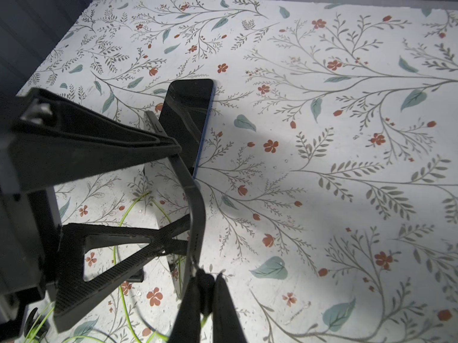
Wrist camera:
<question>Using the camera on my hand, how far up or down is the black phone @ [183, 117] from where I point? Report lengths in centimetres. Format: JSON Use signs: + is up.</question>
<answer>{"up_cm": 3.3}</answer>
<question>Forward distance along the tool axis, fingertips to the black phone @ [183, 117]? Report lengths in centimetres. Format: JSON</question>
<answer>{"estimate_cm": 21.0}</answer>
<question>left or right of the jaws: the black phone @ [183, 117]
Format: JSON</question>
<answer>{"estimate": "left"}</answer>
